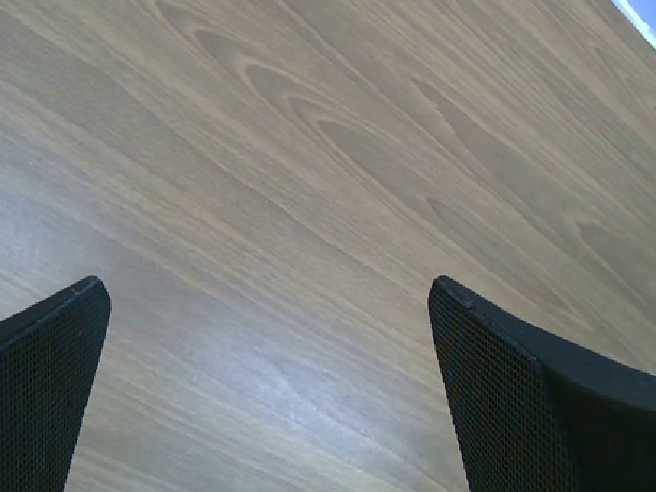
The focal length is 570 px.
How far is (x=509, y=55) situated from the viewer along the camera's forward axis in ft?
1.511

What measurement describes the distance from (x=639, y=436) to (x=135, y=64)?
0.301 metres

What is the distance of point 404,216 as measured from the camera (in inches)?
15.12

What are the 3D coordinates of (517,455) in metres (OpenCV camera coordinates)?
(0.032, 0.035, 0.098)

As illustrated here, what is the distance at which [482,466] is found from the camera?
11.6 centimetres

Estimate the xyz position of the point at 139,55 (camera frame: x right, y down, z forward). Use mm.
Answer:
(-105, -106, 304)

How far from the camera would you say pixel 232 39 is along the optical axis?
33.4cm

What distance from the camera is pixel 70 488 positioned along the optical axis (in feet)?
0.857

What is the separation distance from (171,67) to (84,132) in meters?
0.064

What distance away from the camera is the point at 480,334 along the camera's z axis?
0.116 m

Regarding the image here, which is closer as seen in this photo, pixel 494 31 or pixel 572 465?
pixel 572 465

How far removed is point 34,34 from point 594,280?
17.31 inches

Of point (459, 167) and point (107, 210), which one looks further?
point (459, 167)

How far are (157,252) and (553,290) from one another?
12.06 inches

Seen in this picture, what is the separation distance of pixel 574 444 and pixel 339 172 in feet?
0.961

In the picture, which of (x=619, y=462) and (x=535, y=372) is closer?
(x=619, y=462)

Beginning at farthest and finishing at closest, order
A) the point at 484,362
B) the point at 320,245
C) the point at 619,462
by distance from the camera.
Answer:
the point at 320,245 > the point at 484,362 > the point at 619,462

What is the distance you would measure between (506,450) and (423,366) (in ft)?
0.909

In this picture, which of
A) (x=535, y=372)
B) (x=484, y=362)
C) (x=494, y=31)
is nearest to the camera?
(x=535, y=372)

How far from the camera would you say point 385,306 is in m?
0.367

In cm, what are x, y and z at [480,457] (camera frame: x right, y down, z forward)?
(3.0, 4.2, 11.7)

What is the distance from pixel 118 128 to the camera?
29.3 centimetres

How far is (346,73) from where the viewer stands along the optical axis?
0.375 meters
